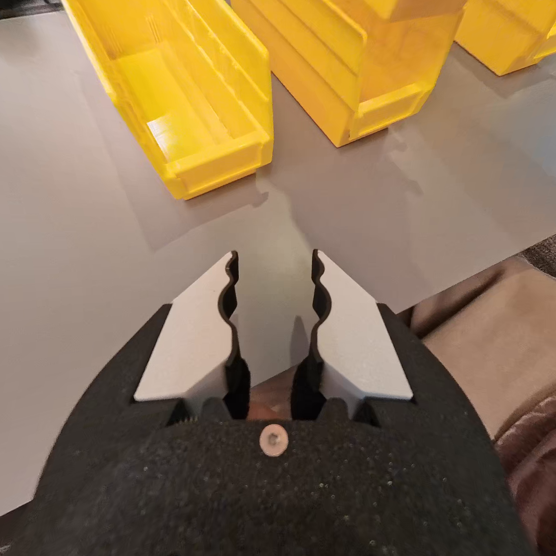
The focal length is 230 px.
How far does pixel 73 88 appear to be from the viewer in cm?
28.2

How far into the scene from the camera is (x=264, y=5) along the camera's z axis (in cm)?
25.3

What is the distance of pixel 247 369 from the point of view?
181mm

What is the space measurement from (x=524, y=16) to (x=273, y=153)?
0.348m

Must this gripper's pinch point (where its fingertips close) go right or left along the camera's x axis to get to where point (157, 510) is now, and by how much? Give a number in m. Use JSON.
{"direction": "left", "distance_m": 0.021}

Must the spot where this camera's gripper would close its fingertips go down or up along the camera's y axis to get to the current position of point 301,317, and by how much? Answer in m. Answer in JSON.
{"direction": "down", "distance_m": 0.048}

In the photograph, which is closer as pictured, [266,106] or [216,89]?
[266,106]

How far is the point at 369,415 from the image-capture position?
63 mm

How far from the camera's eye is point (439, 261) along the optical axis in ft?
0.728

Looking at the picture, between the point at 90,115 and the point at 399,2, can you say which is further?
the point at 90,115

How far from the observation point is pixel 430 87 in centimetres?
23.0

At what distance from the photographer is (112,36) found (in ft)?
0.956

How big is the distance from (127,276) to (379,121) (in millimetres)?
285

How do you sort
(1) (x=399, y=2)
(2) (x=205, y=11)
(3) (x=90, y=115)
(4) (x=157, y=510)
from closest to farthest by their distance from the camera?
1. (4) (x=157, y=510)
2. (1) (x=399, y=2)
3. (2) (x=205, y=11)
4. (3) (x=90, y=115)

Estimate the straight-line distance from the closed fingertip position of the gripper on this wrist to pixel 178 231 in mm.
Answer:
120

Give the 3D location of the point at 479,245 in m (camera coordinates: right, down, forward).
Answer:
(0.198, -0.032, 0.230)

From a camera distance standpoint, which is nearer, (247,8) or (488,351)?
(488,351)

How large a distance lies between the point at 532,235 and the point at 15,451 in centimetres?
46.9

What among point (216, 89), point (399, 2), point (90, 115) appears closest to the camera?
point (399, 2)

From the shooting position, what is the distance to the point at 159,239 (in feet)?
0.713

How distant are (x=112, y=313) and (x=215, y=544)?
19.9 centimetres

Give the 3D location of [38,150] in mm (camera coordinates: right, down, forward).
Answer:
(-254, -135, 247)

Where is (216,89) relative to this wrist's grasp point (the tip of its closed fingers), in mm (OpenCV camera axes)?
(-64, -182, 91)

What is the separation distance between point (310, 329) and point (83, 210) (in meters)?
0.241

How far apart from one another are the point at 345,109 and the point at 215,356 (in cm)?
25.1

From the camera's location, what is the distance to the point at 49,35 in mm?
317

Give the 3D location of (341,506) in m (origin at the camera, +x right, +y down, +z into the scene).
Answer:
(0.011, 0.040, 0.041)
